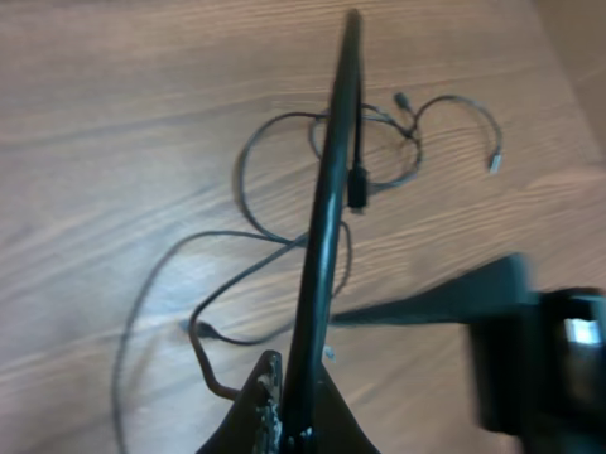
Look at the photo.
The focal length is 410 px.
Along the viewing direction, how far away is pixel (201, 179) in centimeters? Number only.
Answer: 47.3
Camera distance of pixel (62, 285) in centimeters? Number only.
Answer: 39.2
Find the distance between pixel (147, 410) and the camera. Answer in centimeters. Number only.
Answer: 39.4
Looking at this photo, what's the depth of pixel (523, 121) in centimeters? Number only.
Answer: 73.1
Which is closer to where the photo was taken from, pixel (552, 240) or pixel (192, 52)?
Answer: pixel (192, 52)
What's the camera's distance to pixel (259, 114) in centimeters? Number only.
Answer: 52.5
Roughly how far is pixel (523, 121) from pixel (552, 240) in the actual scene in centimeters? Number only.
Answer: 21.6
